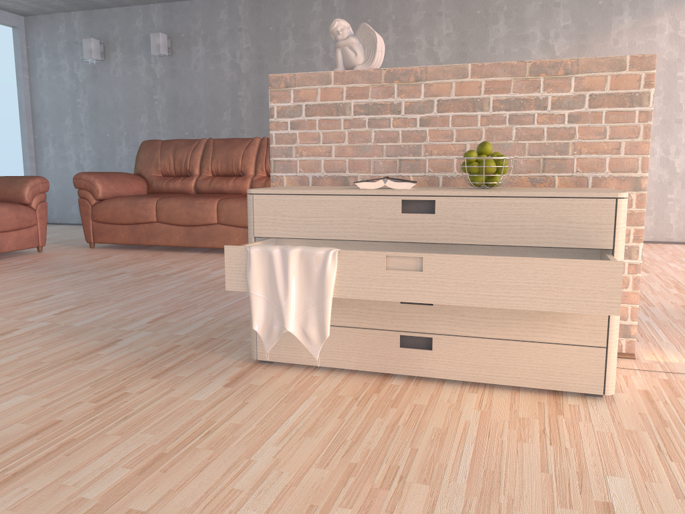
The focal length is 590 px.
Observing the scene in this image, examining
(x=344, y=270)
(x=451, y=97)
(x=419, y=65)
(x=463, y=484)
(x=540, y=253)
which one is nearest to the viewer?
(x=463, y=484)

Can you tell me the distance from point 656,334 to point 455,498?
1623 mm

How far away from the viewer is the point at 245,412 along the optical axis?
1.68 metres

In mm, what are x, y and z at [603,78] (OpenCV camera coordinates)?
(894, -611, 2035)

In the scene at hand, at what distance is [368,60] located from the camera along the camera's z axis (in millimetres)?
2315

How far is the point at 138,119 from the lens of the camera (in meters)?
6.78

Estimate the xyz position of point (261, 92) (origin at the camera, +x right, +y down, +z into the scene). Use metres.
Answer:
(-0.85, -1.74, 6.29)

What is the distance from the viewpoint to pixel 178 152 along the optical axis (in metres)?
5.54

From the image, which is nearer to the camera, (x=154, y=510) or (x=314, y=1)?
(x=154, y=510)

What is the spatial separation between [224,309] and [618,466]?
1966 millimetres

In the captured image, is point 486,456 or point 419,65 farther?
point 419,65

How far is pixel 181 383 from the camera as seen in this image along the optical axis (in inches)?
74.8

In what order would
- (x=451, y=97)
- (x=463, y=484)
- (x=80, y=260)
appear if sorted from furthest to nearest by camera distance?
(x=80, y=260)
(x=451, y=97)
(x=463, y=484)

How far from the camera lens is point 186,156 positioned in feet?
18.1

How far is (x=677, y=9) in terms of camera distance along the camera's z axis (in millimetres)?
5063

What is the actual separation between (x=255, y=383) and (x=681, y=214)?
15.7 feet

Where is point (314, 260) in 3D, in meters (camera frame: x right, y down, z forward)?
(-0.08, 0.01, 1.72)

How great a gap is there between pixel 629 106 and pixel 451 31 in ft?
13.0

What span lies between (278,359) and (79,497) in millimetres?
884

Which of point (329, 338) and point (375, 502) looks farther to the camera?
point (329, 338)

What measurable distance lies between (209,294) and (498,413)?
6.52ft

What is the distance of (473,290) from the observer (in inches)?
63.2

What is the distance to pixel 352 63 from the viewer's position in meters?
2.34
